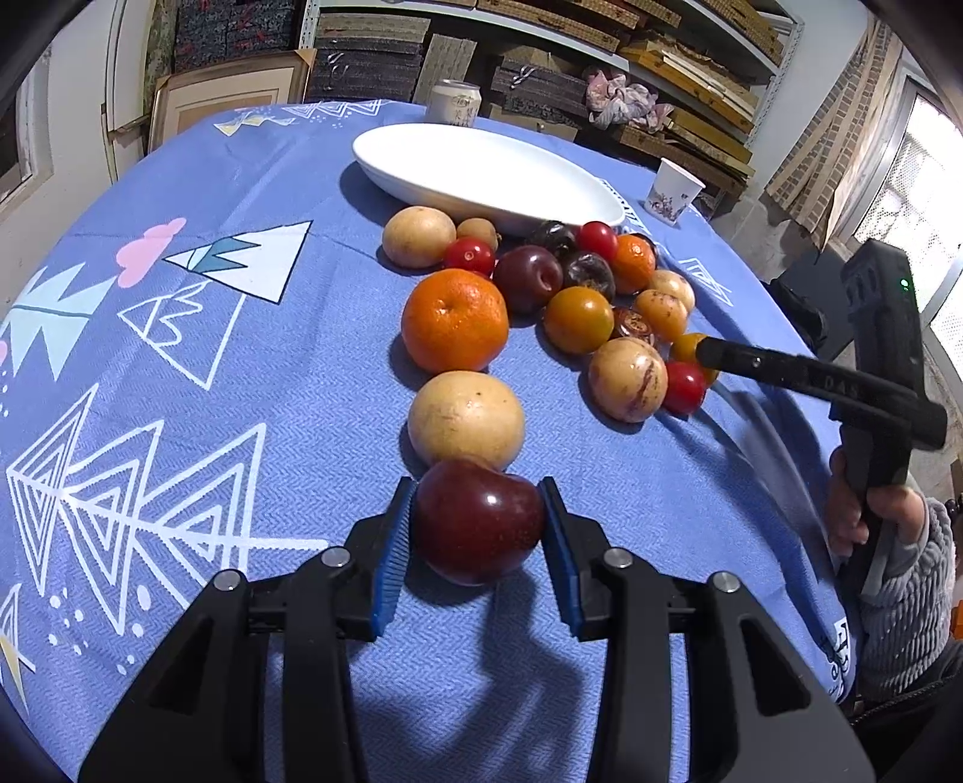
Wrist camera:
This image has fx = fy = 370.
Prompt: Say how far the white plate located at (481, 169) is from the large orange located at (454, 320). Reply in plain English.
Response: Going straight from the white plate to the large orange covers 0.285 meters.

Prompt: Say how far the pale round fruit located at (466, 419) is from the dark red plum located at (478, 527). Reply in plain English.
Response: Going straight from the pale round fruit located at (466, 419) to the dark red plum covers 0.043 meters.

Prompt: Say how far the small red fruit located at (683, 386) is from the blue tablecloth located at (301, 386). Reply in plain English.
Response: Going straight from the small red fruit located at (683, 386) to the blue tablecloth covers 0.196 meters.

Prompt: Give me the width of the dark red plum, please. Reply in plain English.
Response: The width across the dark red plum works out to 0.036 meters.

